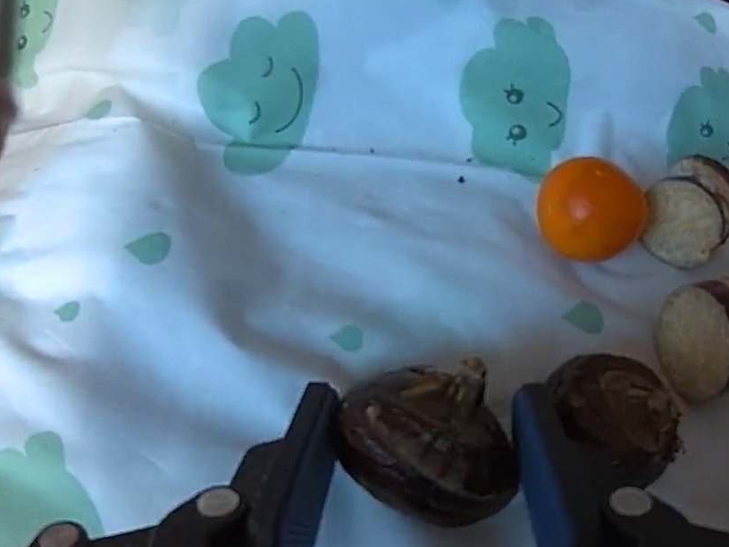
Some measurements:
[INFO] the dark wrinkled fruit at column 417, row 434_width: 3.2 centimetres
